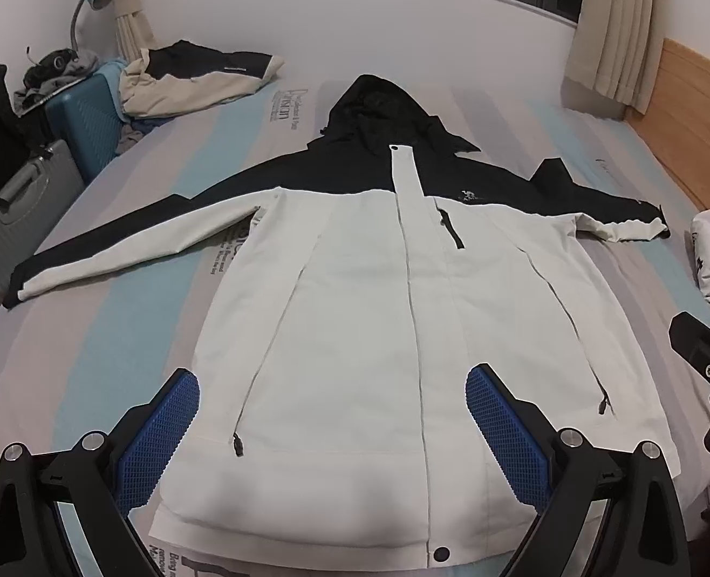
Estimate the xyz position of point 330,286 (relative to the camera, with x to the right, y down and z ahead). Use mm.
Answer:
(-28, -3, 379)

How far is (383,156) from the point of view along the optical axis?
24.72 inches

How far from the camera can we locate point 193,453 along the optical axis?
23.2 cm

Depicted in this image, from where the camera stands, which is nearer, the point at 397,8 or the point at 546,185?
the point at 546,185

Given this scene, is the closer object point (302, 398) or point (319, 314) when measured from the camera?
point (302, 398)

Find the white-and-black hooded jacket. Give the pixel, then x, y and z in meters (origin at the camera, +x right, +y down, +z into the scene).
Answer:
(367, 316), at (0.013, 0.029, 0.352)

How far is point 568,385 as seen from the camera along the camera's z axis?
11.84 inches

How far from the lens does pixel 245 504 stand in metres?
0.21

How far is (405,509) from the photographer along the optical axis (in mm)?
220

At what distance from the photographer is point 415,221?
47.6 cm

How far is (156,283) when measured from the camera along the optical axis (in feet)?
1.28

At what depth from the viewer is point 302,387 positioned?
0.29 meters

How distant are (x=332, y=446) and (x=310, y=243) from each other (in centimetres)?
26.2

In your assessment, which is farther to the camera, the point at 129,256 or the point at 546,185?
the point at 546,185

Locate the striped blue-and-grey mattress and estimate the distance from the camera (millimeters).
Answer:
[81, 348], 309 millimeters

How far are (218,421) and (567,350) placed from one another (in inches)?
15.05

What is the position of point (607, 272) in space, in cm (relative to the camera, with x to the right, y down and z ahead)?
(44.4, -2.3, 45.4)

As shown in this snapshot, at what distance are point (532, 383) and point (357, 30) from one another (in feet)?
3.65

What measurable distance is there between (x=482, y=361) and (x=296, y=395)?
18.8 centimetres
